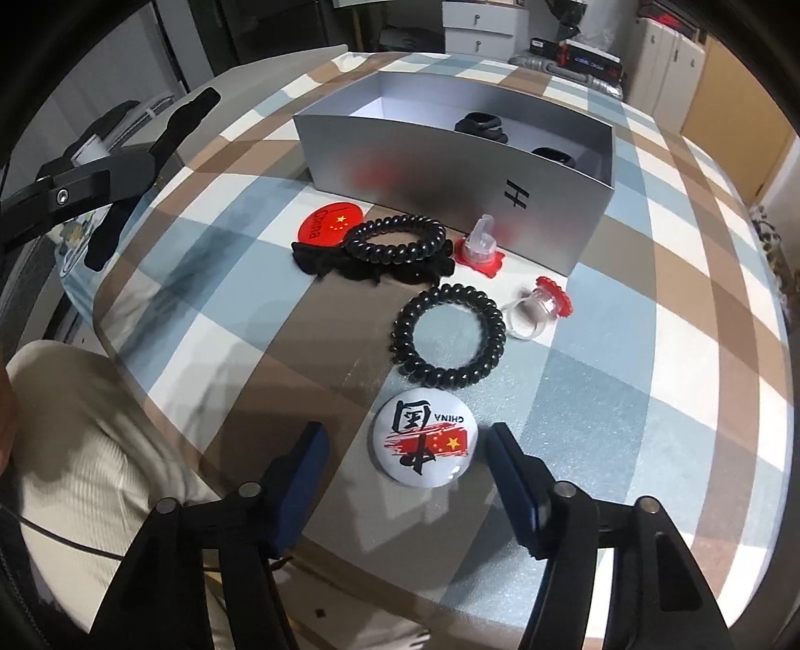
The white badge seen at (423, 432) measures 42 mm across.
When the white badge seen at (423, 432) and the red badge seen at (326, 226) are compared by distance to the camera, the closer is the white badge.
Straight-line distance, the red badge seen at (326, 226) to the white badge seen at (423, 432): 129 mm.
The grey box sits 135 mm from the camera.
